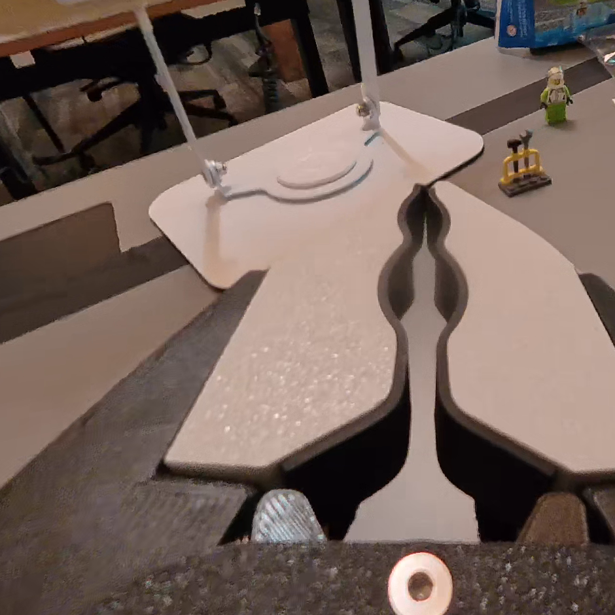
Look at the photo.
1. Which of these is closer to the viewer: pixel column 421, row 11 or pixel column 407, row 249?
pixel column 407, row 249
2. depth from camera for pixel column 10, row 375
I need it in mm.
336
3. Under 150 mm from the camera, pixel column 187, row 130? (Y/N)
N.
4. Tell me which of pixel column 328, row 218 and pixel column 148, row 79 is more distant from the lens.
pixel column 148, row 79
5. For this image, determine the depth of pixel column 63, row 371. I need it in mm.
325
6. Judging from the image, how far is pixel column 148, row 79 from pixel column 187, row 130 (mm)?
2037
7. How far apart, point to point, are pixel column 328, row 218 and pixel column 63, row 371 (mm)?
168
